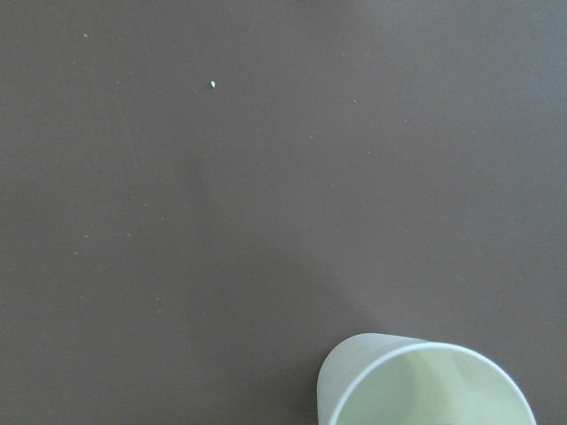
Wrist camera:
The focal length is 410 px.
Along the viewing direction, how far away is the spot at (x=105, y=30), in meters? Close to 0.234 m.
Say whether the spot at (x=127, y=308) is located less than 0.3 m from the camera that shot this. Yes.
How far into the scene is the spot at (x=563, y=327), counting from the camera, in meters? 0.234 m.
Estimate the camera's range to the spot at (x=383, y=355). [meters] Its depth is about 0.147 m.
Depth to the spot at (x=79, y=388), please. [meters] 0.212 m.
